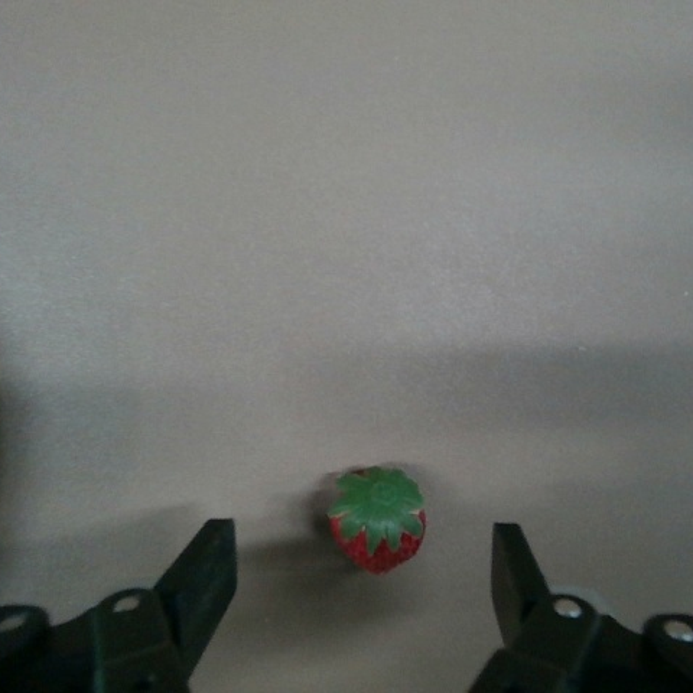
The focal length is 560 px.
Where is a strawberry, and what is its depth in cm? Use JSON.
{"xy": [376, 516], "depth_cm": 17.3}
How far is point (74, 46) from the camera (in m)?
0.171
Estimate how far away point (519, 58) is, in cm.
20.3
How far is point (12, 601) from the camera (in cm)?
16.5
